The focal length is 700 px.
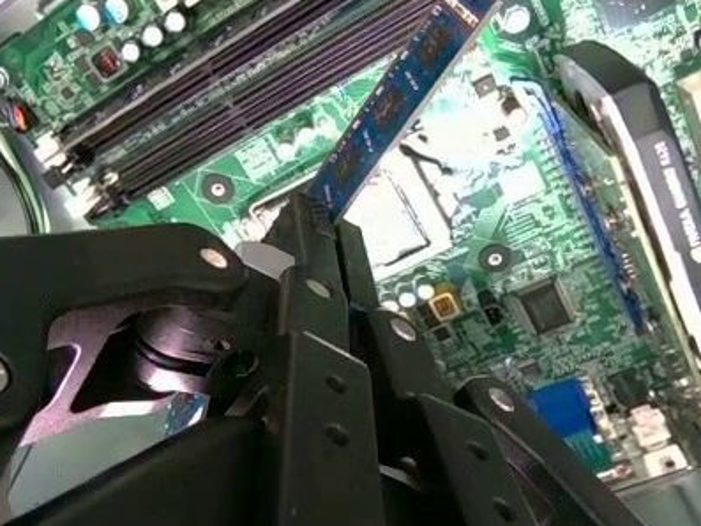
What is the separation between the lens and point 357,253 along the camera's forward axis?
156 millimetres

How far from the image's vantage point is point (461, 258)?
27.0cm

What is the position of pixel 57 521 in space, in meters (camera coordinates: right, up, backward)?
(-0.028, -0.025, -0.062)

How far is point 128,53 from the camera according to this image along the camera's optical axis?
0.217 m

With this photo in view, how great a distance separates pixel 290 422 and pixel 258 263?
0.198ft

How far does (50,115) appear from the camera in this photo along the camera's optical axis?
0.238 meters

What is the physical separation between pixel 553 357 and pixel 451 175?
0.093 meters

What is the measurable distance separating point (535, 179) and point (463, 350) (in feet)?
0.251

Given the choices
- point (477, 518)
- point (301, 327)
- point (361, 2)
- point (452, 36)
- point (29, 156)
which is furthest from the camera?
point (29, 156)

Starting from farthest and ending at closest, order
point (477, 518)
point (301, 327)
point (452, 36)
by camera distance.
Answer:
point (452, 36) → point (301, 327) → point (477, 518)

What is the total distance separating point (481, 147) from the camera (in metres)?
0.248

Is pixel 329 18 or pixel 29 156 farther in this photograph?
pixel 29 156

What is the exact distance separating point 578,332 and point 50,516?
0.833 ft

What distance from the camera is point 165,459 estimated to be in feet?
0.251

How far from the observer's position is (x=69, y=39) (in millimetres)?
225

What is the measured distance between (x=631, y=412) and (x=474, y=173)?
11.1cm

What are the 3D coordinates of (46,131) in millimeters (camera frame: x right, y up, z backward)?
(-108, 47, -240)

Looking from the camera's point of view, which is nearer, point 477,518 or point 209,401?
point 477,518

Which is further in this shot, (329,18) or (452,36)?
(329,18)

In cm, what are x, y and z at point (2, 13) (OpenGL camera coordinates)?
(-11.8, 8.6, -22.8)

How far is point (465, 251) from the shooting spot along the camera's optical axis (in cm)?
26.9

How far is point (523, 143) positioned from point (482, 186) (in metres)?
0.020

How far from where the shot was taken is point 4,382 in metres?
0.070
